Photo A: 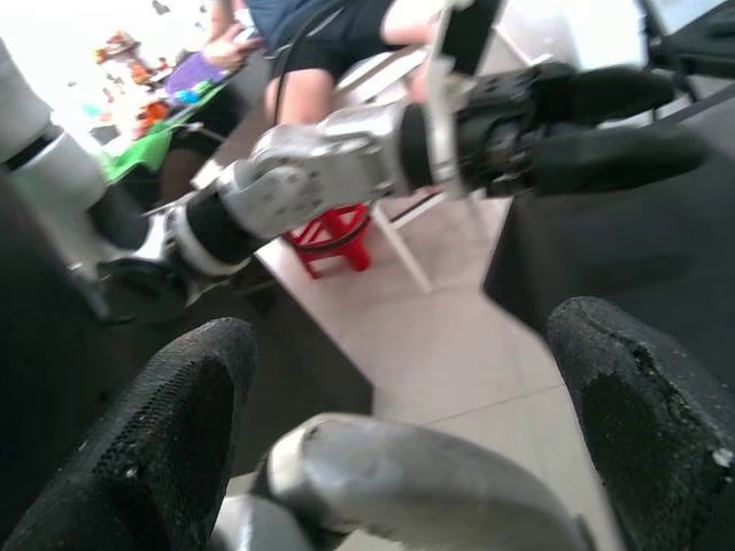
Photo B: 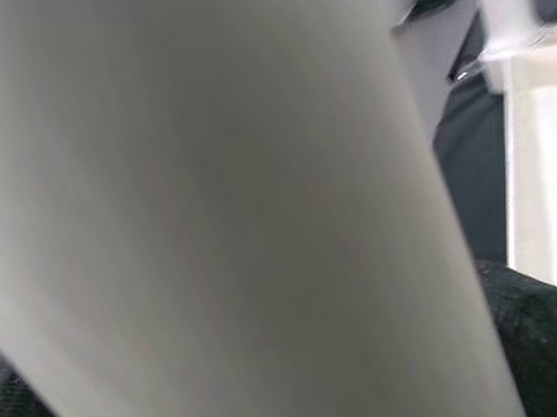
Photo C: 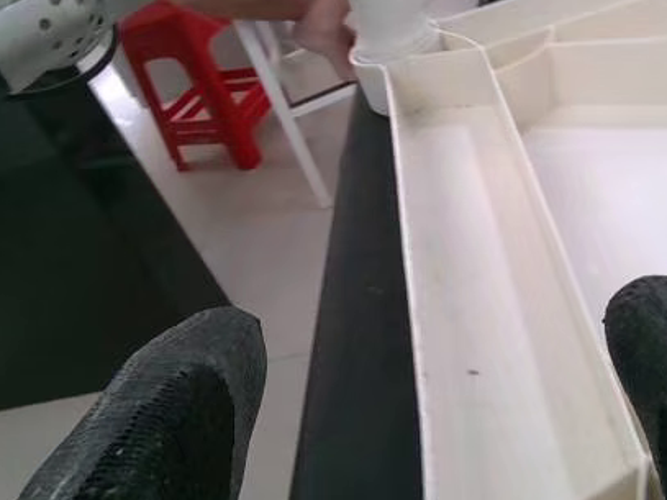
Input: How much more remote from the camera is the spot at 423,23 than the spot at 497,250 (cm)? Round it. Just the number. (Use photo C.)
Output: 13
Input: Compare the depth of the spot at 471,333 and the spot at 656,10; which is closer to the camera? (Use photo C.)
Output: spot at 471,333
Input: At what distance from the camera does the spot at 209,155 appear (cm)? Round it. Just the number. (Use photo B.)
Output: 6
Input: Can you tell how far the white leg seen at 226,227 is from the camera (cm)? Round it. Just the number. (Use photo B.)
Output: 6
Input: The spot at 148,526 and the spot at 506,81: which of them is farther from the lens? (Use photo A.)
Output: spot at 506,81
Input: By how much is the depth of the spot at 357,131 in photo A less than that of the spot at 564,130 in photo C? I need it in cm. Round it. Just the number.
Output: 7
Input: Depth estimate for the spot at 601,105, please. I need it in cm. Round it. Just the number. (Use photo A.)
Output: 25
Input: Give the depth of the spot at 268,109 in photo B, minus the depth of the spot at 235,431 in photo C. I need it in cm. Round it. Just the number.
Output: -3
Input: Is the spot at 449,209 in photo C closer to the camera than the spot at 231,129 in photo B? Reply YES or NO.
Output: NO
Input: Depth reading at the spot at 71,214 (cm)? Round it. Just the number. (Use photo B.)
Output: 6
